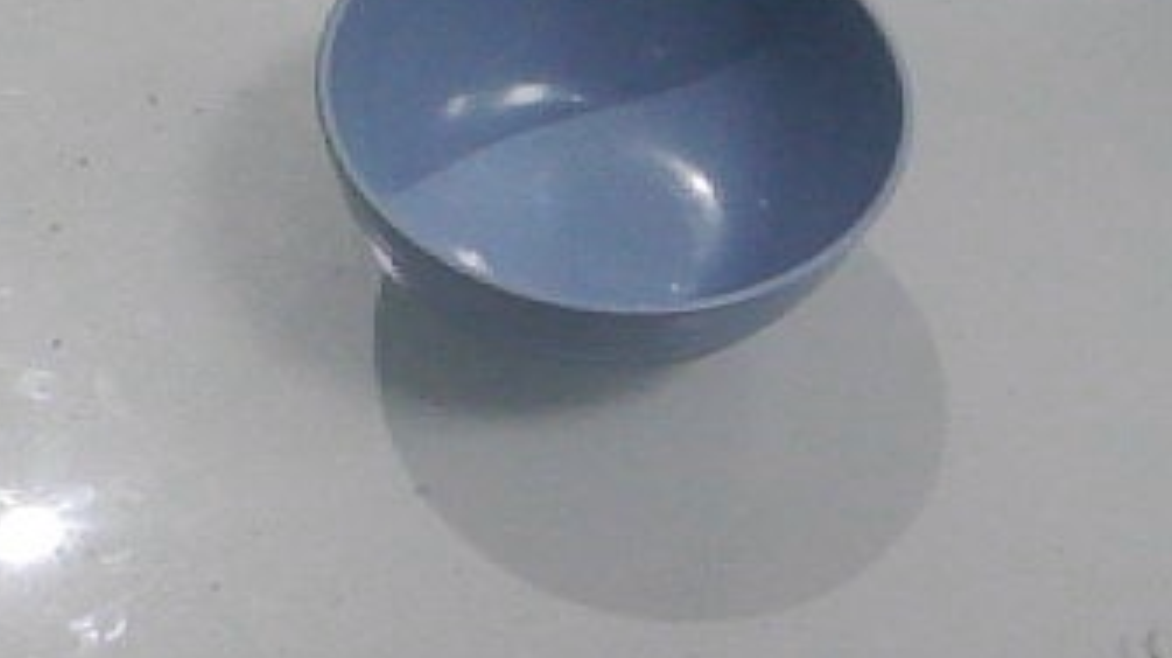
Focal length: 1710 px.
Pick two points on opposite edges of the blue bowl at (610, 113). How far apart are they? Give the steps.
Real span ≈ 13.3 cm
Edge pixels: (326, 26), (874, 209)
Span in pixels = √((874 − 326)² + (209 − 26)²) = 578 px
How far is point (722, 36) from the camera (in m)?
0.439
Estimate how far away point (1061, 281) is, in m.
0.430
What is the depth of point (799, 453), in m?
0.403
